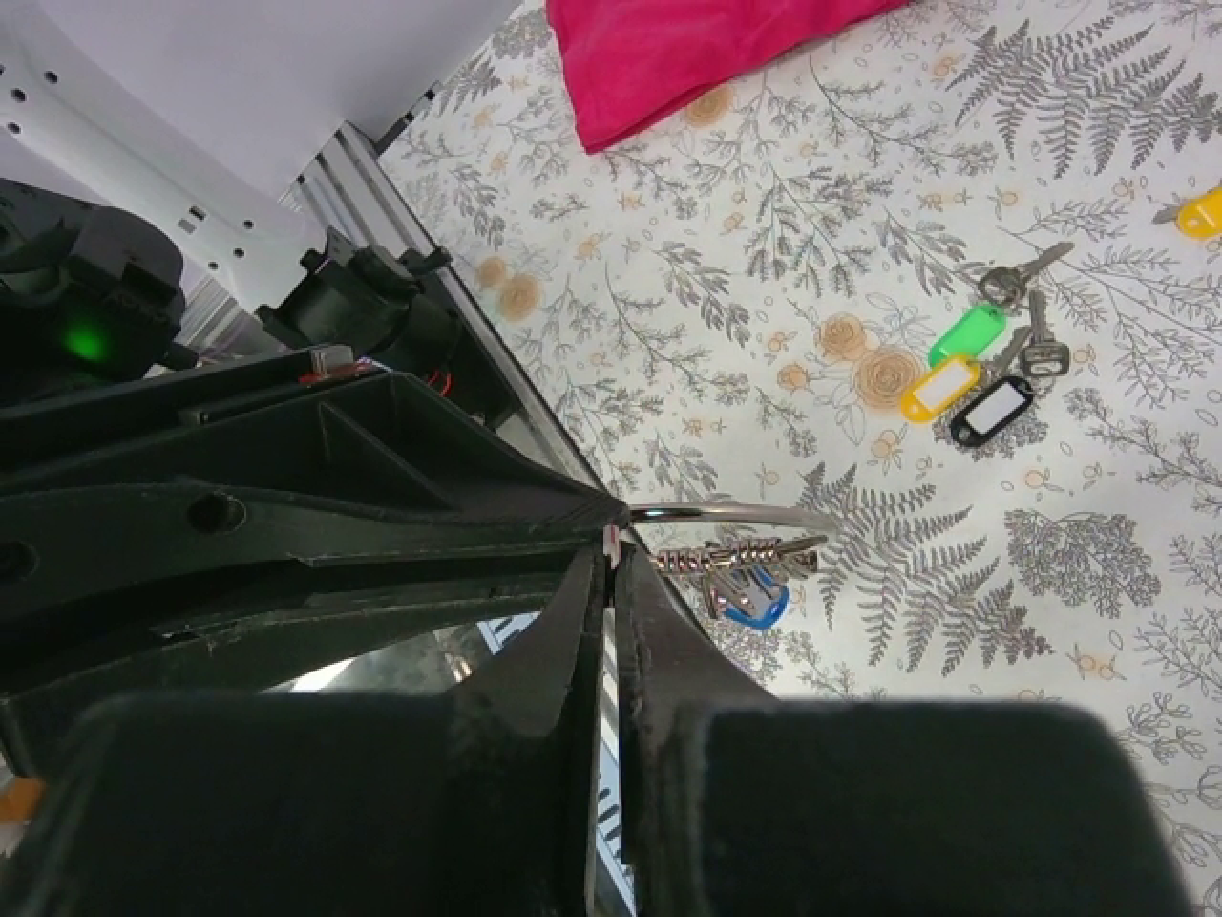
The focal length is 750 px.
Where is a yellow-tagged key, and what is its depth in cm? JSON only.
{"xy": [957, 373], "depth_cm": 42.2}
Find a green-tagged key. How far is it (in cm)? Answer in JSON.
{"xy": [982, 325], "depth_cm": 42.5}
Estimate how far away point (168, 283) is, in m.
0.264
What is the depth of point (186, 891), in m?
0.029
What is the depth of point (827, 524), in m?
0.431
